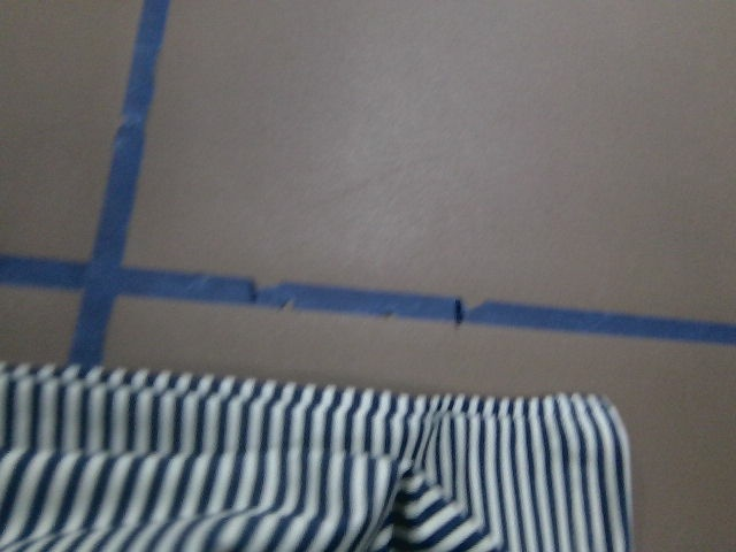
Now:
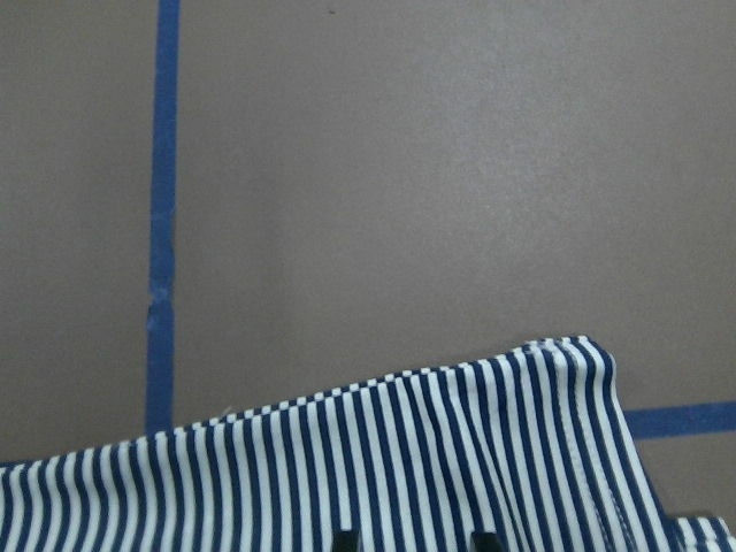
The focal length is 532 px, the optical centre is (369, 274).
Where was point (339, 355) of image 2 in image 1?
[307, 213]
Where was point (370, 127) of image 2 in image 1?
[360, 34]
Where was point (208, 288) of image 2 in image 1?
[185, 125]
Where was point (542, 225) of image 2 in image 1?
[492, 151]
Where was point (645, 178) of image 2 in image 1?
[573, 137]
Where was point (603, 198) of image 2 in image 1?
[541, 142]
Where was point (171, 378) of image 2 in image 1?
[133, 197]
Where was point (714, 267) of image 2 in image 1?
[616, 213]
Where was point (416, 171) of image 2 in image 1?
[395, 81]
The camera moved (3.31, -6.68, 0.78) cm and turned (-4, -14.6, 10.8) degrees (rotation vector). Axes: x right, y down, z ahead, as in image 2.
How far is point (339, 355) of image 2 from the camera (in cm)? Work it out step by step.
Match in image 1: (307, 213)
Lens distortion: small
Corrected for the turn = (307, 213) rotated by (4, 14.6, -10.8) degrees = (429, 175)
Parallax in y = 175 − 355 = -180 px
Pixels from centre = 175 − 274 = -99 px
Depth = (focal length × move down − pixels from centre × move ahead) / parallax = (532 × (-6.68) − (-99) × 0.78) / (-180) = (-3553.76 − (-77.22)) / (-180) = -3476.54 / (-180) = 19.3 cm
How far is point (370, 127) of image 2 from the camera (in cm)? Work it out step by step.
Match in image 1: (360, 34)
Lens distortion: small
Corrected for the turn = (360, 34) rotated by (4, 14.6, -10.8) degrees = (448, -24)
Parallax in y = -24 − 127 = -151 px
Pixels from centre = -24 − 274 = -298 px
Depth = (focal length × move down − pixels from centre × move ahead) / parallax = (532 × (-6.68) − (-298) × 0.78) / (-151) = (-3553.76 − (-232.44)) / (-151) = -3321.32 / (-151) = 22.0 cm
